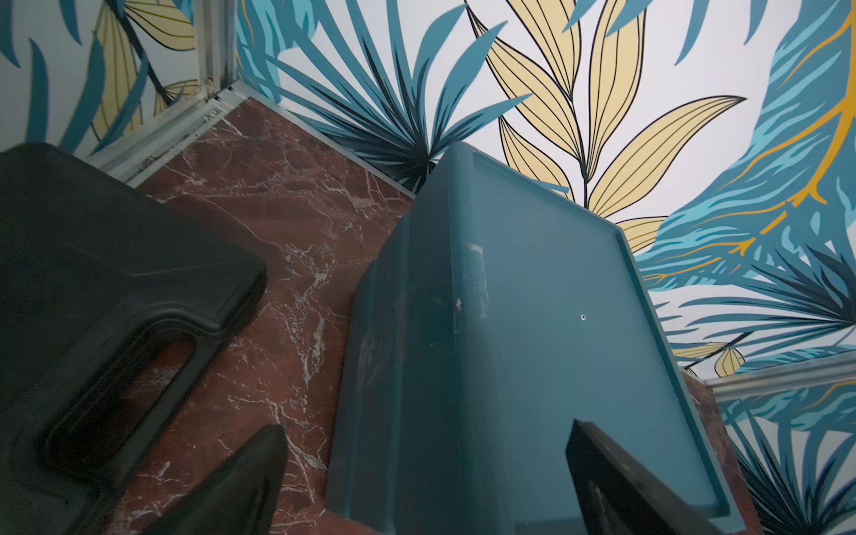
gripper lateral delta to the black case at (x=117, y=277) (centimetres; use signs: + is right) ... -21
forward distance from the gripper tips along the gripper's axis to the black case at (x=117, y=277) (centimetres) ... 12
